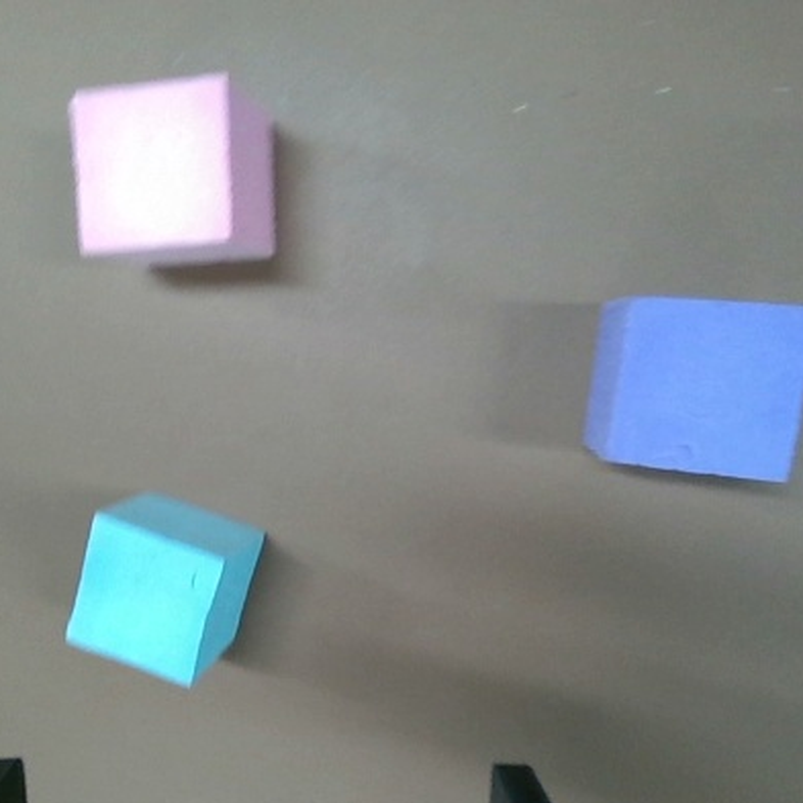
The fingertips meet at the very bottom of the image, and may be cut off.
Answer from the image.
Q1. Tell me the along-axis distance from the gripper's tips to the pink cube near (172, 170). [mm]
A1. 159

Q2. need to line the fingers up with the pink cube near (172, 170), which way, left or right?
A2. left

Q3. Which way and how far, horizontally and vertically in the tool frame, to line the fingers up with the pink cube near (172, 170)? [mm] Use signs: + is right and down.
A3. (-43, -167)

